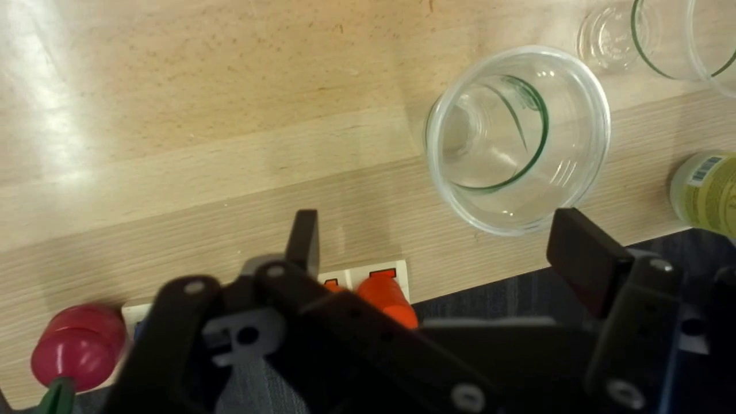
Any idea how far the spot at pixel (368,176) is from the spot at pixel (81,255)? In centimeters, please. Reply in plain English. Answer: A string stretched from the spot at pixel (368,176) to the spot at pixel (81,255) would measure 21.5 cm.
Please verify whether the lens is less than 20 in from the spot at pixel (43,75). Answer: yes
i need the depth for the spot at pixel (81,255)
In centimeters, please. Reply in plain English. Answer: The spot at pixel (81,255) is at a depth of 30.4 cm.
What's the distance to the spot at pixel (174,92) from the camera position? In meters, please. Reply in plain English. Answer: The camera is separated from the spot at pixel (174,92) by 0.287 m.
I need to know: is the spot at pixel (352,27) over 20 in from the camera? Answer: no
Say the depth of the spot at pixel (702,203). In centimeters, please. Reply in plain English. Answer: The estimated depth of the spot at pixel (702,203) from the camera is 34.2 cm.
